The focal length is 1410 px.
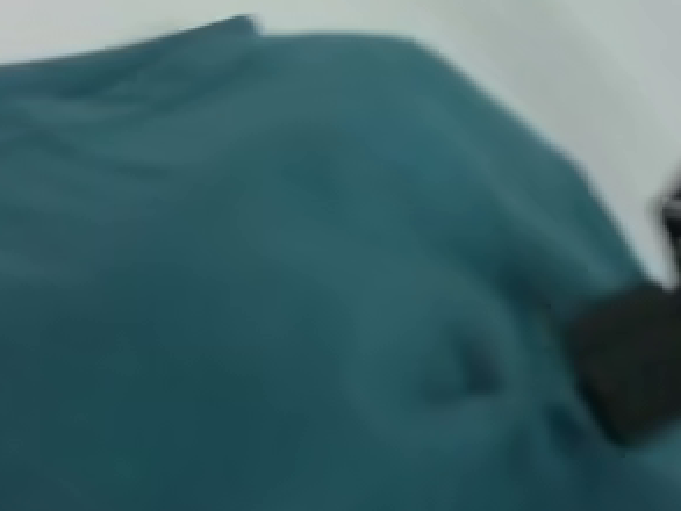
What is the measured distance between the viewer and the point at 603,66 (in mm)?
533

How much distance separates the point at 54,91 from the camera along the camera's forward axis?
30.8cm

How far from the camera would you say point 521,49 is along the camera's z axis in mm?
501

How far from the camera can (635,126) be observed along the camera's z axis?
0.52 m

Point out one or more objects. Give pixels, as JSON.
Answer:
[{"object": "shirt", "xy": [45, 414]}]

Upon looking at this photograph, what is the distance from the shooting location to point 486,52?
48.3cm

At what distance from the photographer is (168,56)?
33.4 cm

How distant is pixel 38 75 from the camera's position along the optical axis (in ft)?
1.01

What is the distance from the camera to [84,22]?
1.161 feet
